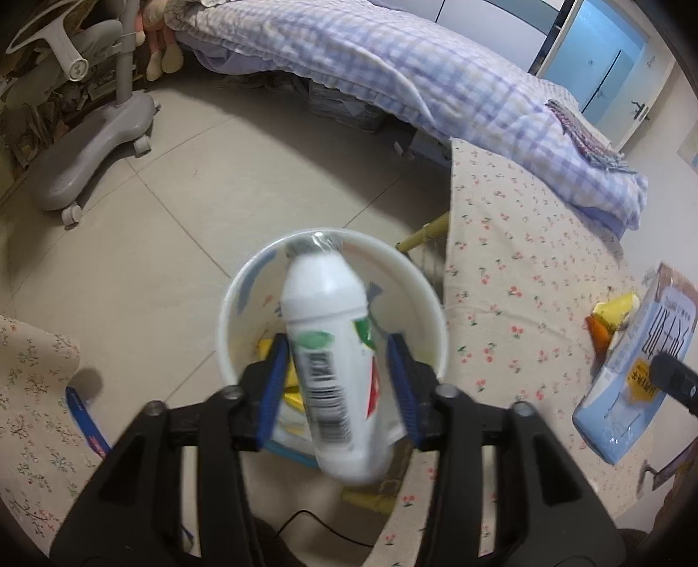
Looking at this photo, is the white drink bottle seen at [332, 349] or the white waste bin seen at [430, 301] farther from where the picture was taken? The white waste bin
The surface at [433, 181] vs the surface at [353, 377], which is nearer the lens? The surface at [353, 377]
Length of the straight line joining the white drink bottle seen at [332, 349] and the white waste bin seen at [430, 301]? Roughly 15.5 cm
How much greater is the camera distance to the surface at [224, 190] than to the surface at [473, 369]? Roughly 42.2 cm
How far back from the lens is the surface at [543, 257]? Roughly 27.1 cm
